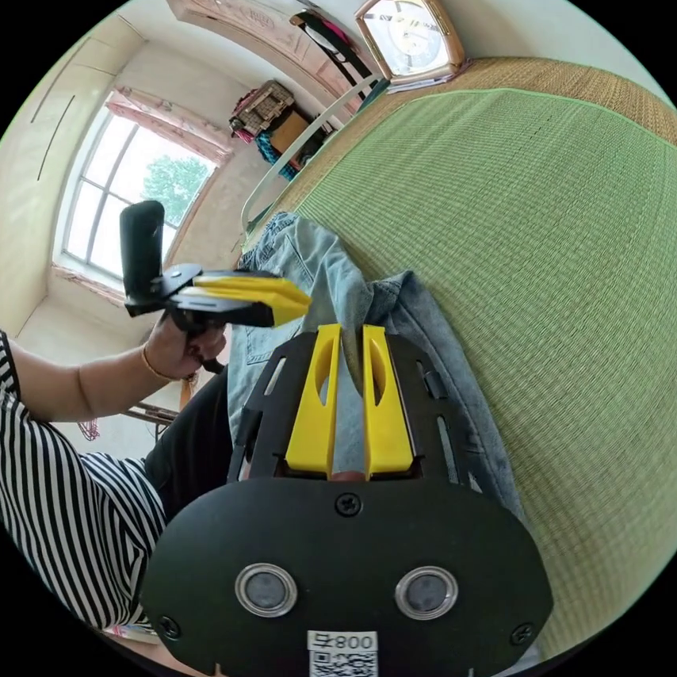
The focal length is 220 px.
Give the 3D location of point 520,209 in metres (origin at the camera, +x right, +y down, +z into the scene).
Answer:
(0.167, -0.119, 0.141)

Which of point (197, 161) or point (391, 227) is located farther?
point (197, 161)

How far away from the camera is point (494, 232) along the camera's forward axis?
0.515ft

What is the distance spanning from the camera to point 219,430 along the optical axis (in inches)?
13.15

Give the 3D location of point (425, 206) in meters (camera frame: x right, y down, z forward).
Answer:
(0.102, -0.157, 0.225)

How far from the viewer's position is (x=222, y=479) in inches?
12.10

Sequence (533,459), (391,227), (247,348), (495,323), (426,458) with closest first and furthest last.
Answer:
(426,458), (533,459), (495,323), (391,227), (247,348)

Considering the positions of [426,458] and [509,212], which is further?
[509,212]

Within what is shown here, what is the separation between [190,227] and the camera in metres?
2.400

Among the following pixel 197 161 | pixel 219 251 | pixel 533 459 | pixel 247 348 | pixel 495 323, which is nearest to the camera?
pixel 533 459

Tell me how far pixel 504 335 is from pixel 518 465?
0.091m

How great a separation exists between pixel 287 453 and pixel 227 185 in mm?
3164

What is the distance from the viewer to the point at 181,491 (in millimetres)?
289

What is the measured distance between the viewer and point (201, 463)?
1.028 ft

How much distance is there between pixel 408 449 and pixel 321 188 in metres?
0.576

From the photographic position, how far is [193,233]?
2.476 metres

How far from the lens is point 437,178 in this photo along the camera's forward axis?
22.3 centimetres

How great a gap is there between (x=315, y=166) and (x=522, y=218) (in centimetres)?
69.0

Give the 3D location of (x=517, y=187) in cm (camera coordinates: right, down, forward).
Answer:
(17.6, -15.0, 14.4)

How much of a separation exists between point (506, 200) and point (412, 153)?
8.52 inches

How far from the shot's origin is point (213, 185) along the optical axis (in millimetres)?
2129

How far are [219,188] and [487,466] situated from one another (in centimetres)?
324.3

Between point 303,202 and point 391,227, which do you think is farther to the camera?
point 303,202
